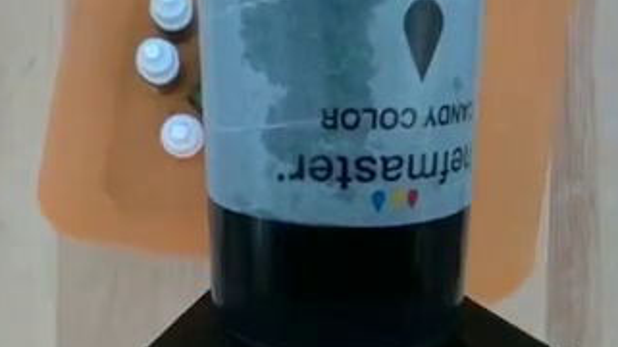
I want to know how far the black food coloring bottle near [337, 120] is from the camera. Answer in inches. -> approx. 2.8 inches
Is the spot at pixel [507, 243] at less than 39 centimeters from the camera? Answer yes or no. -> yes
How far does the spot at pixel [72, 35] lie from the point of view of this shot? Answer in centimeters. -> approx. 28.4 centimeters
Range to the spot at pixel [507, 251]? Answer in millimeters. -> approx. 310 millimeters
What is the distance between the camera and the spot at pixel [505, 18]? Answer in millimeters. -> approx. 311 millimeters
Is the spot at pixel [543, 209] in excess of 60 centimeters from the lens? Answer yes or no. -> no
